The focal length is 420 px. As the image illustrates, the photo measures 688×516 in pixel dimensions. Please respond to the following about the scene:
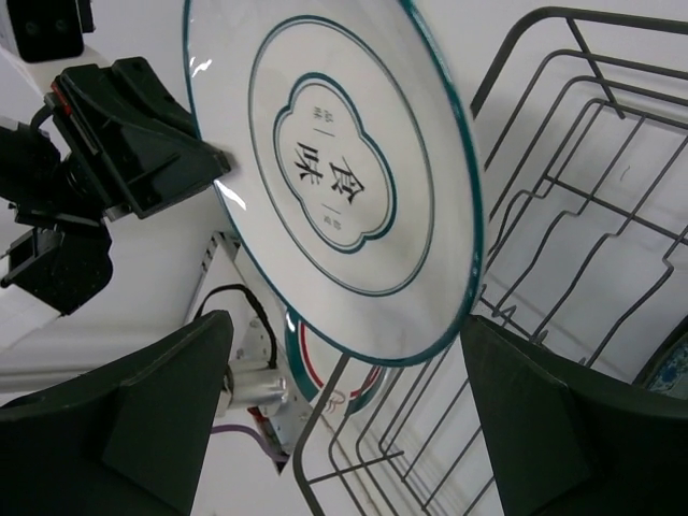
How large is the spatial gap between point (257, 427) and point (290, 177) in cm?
50.0

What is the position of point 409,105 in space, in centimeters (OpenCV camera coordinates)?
(1.8, -4.9, 13.0)

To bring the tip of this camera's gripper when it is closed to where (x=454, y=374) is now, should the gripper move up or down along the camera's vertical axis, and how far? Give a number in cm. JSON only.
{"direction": "down", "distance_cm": 8.2}

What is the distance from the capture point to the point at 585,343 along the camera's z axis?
0.310 meters

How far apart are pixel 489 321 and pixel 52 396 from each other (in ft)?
0.373

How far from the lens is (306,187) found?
212mm

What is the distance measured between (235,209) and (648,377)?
0.290 m

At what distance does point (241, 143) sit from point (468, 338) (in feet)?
0.550

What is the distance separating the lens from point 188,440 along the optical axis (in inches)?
4.40

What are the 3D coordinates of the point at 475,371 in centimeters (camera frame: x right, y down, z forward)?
(4.0, 3.5, 13.5)

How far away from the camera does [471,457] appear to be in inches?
14.50

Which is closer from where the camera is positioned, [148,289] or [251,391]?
[251,391]

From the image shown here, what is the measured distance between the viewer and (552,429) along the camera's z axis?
0.084m

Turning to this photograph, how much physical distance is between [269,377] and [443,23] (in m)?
0.481

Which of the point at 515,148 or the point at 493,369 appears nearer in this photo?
the point at 493,369

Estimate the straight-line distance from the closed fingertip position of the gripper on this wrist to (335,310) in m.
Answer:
0.072

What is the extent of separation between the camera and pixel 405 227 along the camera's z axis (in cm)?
15.8

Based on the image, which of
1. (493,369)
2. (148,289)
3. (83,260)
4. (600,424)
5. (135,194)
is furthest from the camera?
(148,289)

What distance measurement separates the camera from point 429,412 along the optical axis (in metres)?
0.407

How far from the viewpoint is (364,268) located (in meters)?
0.193

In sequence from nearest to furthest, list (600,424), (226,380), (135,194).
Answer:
(600,424) → (135,194) → (226,380)

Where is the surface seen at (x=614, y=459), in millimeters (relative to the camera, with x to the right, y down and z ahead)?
(41, 30, 65)

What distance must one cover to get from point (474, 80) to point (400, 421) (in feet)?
1.142

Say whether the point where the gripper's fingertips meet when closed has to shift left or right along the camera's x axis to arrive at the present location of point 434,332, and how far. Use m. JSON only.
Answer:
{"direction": "right", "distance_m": 0.034}

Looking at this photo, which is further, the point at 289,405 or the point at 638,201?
the point at 289,405

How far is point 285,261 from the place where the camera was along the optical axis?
0.808 ft

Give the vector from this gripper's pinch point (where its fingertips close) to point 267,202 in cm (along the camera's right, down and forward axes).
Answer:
(-4.6, -5.7, 9.6)
